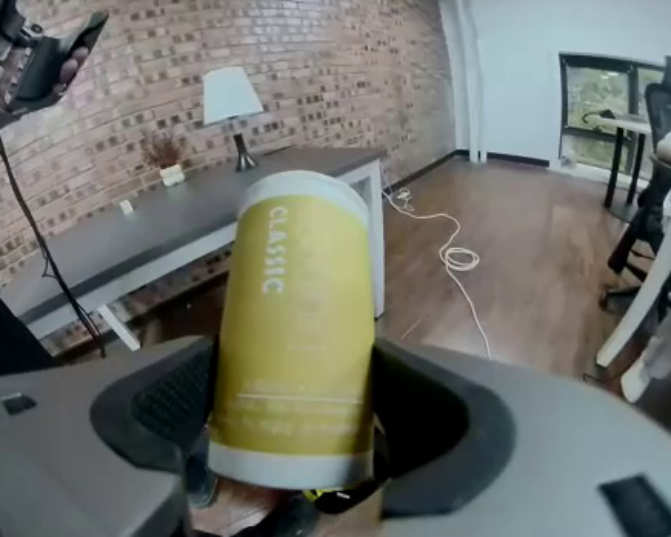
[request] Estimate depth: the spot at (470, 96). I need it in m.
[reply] Looks like 2.232 metres.
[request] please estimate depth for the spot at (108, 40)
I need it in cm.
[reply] Close to 41.8 centimetres.
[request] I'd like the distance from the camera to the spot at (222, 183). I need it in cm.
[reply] It's 63.1 centimetres away.
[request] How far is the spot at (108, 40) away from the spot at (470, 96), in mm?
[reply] About 3426 millimetres apart.
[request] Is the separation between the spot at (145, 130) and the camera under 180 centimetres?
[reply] Yes.
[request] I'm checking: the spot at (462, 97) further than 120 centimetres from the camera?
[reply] Yes.
